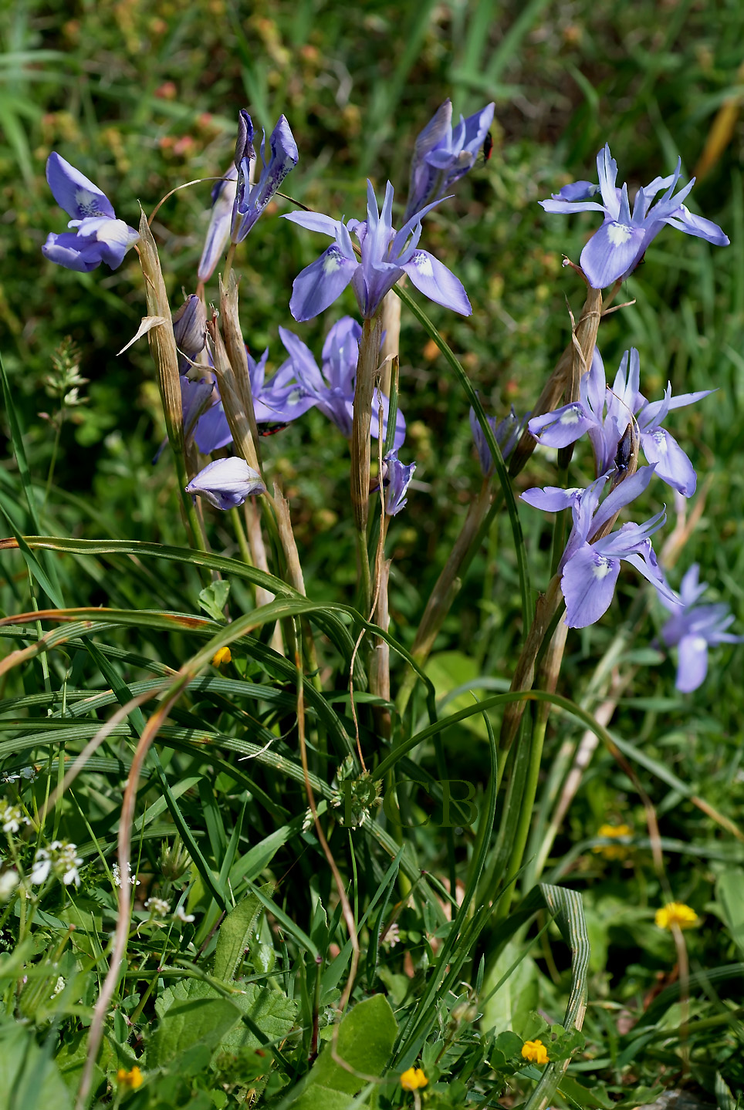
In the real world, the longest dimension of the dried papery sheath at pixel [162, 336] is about 5.4 centimeters.
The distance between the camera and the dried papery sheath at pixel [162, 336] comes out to 27.2 centimeters.
